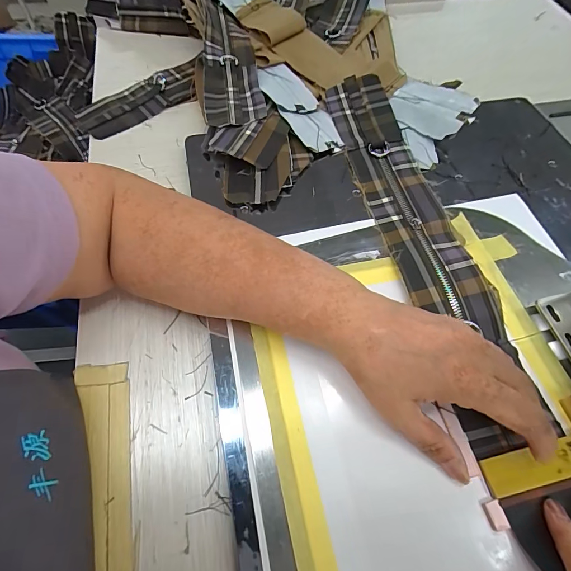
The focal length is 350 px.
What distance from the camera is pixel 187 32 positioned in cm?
50.4

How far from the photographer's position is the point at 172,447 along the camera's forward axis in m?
0.271

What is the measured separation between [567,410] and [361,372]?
0.164 metres

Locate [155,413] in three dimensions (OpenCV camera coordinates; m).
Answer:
(-0.102, 0.099, 0.281)

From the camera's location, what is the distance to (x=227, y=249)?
0.258 m

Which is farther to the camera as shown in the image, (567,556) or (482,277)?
(482,277)

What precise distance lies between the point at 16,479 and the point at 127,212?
17.6cm

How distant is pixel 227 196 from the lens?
1.163ft

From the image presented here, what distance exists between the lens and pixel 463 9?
1.978ft

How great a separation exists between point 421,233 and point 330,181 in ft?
0.357

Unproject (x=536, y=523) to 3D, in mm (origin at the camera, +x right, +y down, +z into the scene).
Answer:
(157, 148, 239)

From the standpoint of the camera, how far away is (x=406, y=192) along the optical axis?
1.210 ft

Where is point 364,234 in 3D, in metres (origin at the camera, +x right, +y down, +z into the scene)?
(0.077, -0.051, 0.344)

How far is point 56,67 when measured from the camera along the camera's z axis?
2.039 feet

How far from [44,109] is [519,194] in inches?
28.93

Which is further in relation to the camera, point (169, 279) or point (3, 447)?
point (169, 279)

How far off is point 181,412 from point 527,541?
0.797 feet

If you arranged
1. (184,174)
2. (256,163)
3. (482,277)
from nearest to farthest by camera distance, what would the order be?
(482,277), (256,163), (184,174)

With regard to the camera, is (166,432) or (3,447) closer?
(3,447)

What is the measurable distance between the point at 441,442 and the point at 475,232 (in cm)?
20.6

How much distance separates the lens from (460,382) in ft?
0.725

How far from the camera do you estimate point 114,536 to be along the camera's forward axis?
0.807 feet

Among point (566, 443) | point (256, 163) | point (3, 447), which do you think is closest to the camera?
point (3, 447)
